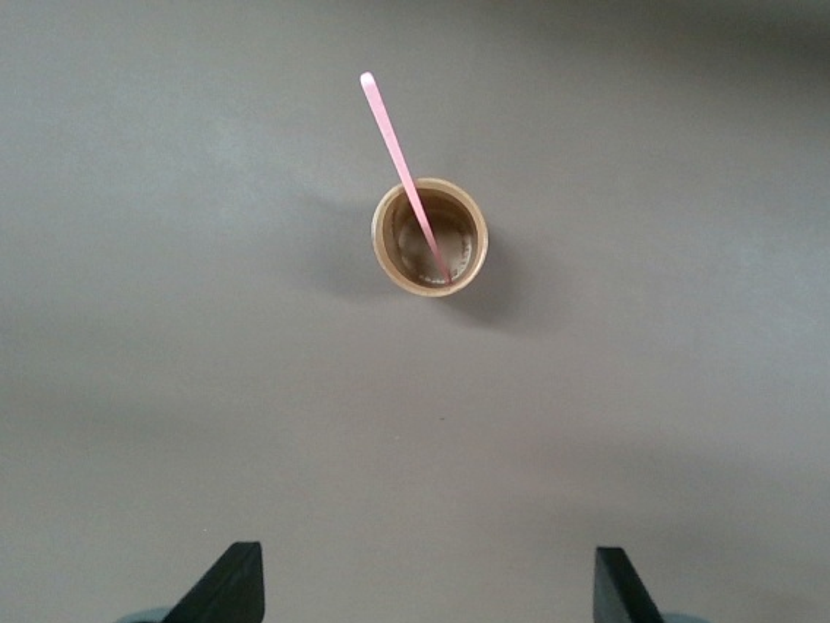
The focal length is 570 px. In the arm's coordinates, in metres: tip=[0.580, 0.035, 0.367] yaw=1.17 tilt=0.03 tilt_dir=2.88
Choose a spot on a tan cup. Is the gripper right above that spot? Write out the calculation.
Tan cup: pixel (406, 247)
Where the gripper would land: (458, 382)
Error right in the image ≈ -0.044 m
Error up in the image ≈ 0.124 m
Image right, in the arm's axes = (cos(yaw), sin(yaw)) = (cos(1.17), sin(1.17)) = (0.390, 0.921)
Image up, in the arm's axes = (-sin(yaw), cos(yaw)) = (-0.921, 0.390)
Move = error right × image right + error up × image up = -0.044 × (0.390, 0.921) + 0.124 × (-0.921, 0.390) = (-0.131, 0.008) m
New position = tip + move = (0.580, 0.035) + (-0.131, 0.008) = (0.449, 0.043) m
Distance to move = √((-0.131)² + 0.008²) = 0.131 m
Lined up (within 0.02 m)? 0.131 ≥ 0.02, so no
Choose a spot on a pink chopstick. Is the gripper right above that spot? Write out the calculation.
Pink chopstick: pixel (368, 81)
Where the gripper would land: (458, 382)
Error right in the image ≈ -0.043 m
Error up in the image ≈ 0.197 m
Image right, in the arm's axes = (cos(yaw), sin(yaw)) = (cos(1.17), sin(1.17)) = (0.390, 0.921)
Image up, in the arm's axes = (-sin(yaw), cos(yaw)) = (-0.921, 0.390)
Move = error right × image right + error up × image up = -0.043 × (0.390, 0.921) + 0.197 × (-0.921, 0.390) = (-0.198, 0.037) m
New position = tip + move = (0.580, 0.035) + (-0.198, 0.037) = (0.382, 0.072) m
Distance to move = √((-0.198)² + 0.037²) = 0.201 m
Lined up (within 0.02 m)? 0.201 ≥ 0.02, so no
